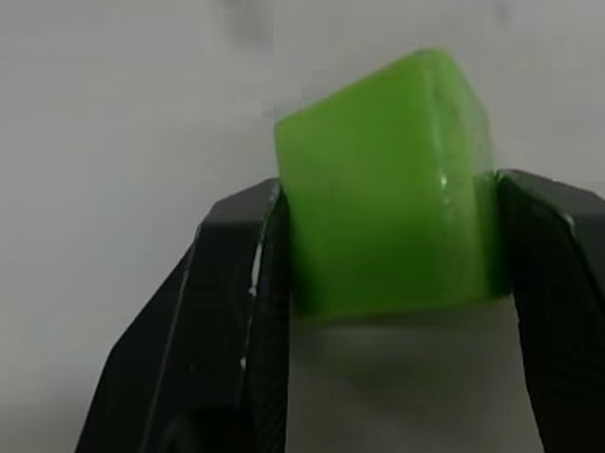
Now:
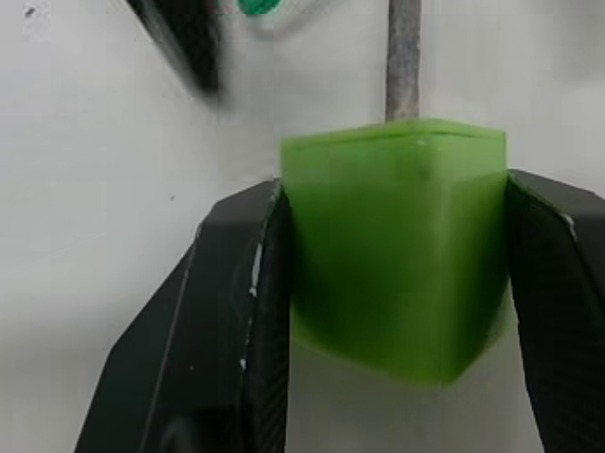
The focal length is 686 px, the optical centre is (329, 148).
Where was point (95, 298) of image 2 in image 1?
[14, 96]
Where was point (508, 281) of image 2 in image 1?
on the gripper
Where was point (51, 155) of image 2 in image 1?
out of view
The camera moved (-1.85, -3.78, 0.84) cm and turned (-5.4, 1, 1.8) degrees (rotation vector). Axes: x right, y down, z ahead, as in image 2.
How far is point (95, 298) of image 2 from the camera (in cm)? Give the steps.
Match in image 1: (14, 96)
Lens distortion: small
Corrected for the turn = (14, 96) rotated by (5.4, -1, -1.8) degrees = (-7, 40)
Parallax in y = 40 - 298 = -258 px
Pixels from centre = 40 - 148 = -108 px
Depth = (focal length · move down - pixels from centre · move ahead) / parallax = (686 · (-3.78) - (-108) · 0.84) / (-258) = (-2593.08 - (-90.72)) / (-258) = -2502.36 / (-258) = 9.7 cm
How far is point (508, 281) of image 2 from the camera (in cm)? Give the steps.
Match in image 1: it moves with the camera, so can't triangulate
Depth by eye ≈ 9.3 cm
